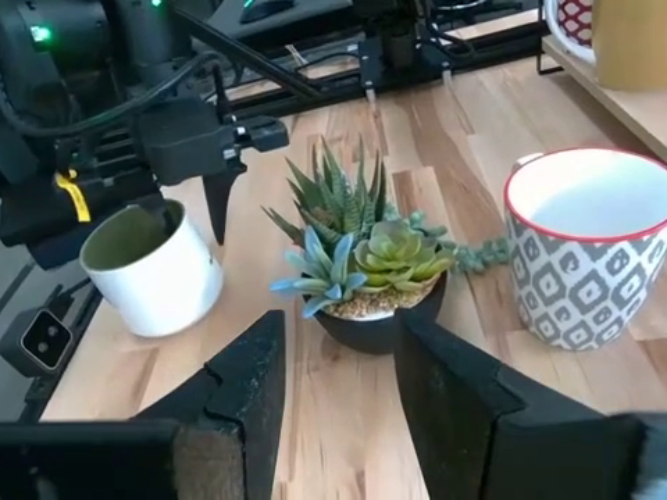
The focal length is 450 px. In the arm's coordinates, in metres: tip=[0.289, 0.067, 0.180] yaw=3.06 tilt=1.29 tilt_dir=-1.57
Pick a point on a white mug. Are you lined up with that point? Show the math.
White mug: at (157, 277)
Where the gripper would land, going straight down: below the picture
Offset right in the picture ≈ -0.160 m
Offset up in the picture ≈ 0.196 m
Picture right, in the arm's axes = (cos(yaw), sin(yaw)) = (cos(3.06), sin(3.06)) = (-0.997, 0.082)
Picture up, in the arm's axes = (-sin(yaw), cos(yaw)) = (-0.082, -0.997)
Move = offset right × picture right + offset up × picture up = -0.160 × (-0.997, 0.082) + 0.196 × (-0.082, -0.997) = (0.143, -0.209) m
Target = tip + move = (0.289, 0.067) + (0.143, -0.209) = (0.432, -0.142) m
Length of the move = √(0.143² + (-0.209)²) = 0.253 m
Lined up (within 0.02 m)? 0.253 ≥ 0.02, so no
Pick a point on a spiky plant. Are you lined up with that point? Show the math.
Spiky plant: at (339, 207)
Where the gripper would land, going straight down: below the picture
Offset right in the picture ≈ -0.007 m
Offset up in the picture ≈ 0.185 m
Picture right, in the arm's axes = (cos(yaw), sin(yaw)) = (cos(3.06), sin(3.06)) = (-0.997, 0.082)
Picture up, in the arm's axes = (-sin(yaw), cos(yaw)) = (-0.082, -0.997)
Move = offset right × picture right + offset up × picture up = -0.007 × (-0.997, 0.082) + 0.185 × (-0.082, -0.997) = (-0.008, -0.185) m
Target = tip + move = (0.289, 0.067) + (-0.008, -0.185) = (0.281, -0.118) m
Length of the move = √((-0.008)² + (-0.185)²) = 0.185 m
Lined up (within 0.02 m)? 0.185 ≥ 0.02, so no
